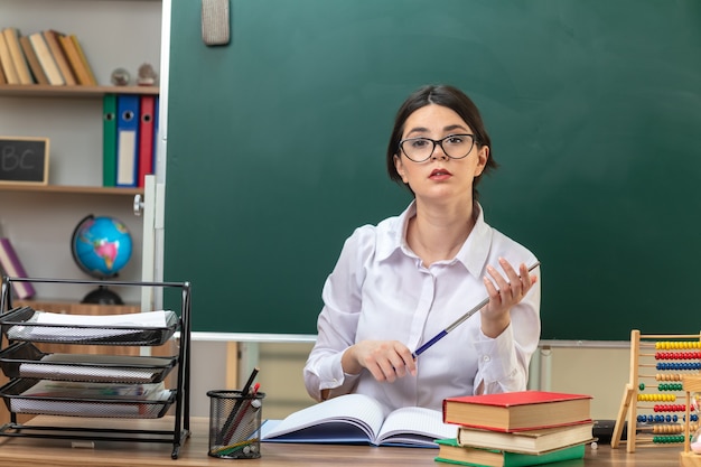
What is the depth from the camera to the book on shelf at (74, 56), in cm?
401.2
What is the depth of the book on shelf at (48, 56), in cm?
398.0
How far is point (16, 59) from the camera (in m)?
3.97
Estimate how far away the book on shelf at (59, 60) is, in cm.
400.4
